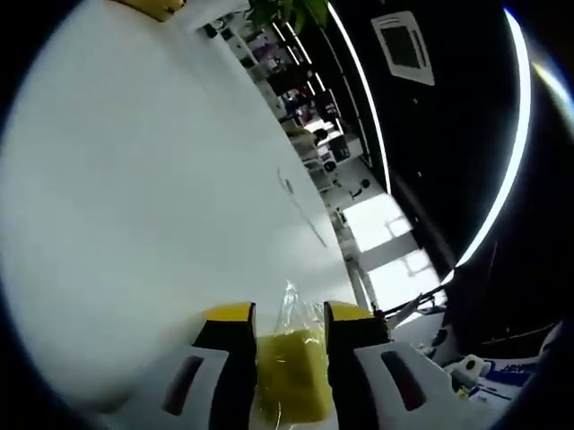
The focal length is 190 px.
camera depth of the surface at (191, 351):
5.1 cm.
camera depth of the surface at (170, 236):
8.7 cm.
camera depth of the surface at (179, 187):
10.8 cm.
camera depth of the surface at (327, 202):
376.4 cm.
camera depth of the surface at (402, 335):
317.9 cm.
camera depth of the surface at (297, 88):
227.5 cm.
